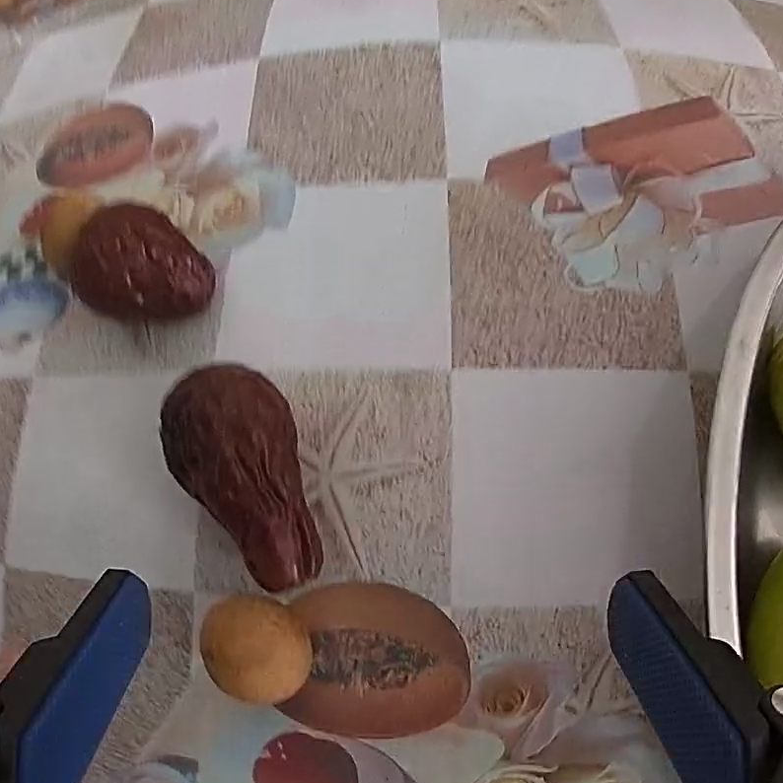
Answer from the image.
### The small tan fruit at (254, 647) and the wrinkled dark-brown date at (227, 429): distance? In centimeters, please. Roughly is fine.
5

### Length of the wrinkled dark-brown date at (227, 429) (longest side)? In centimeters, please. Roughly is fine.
5

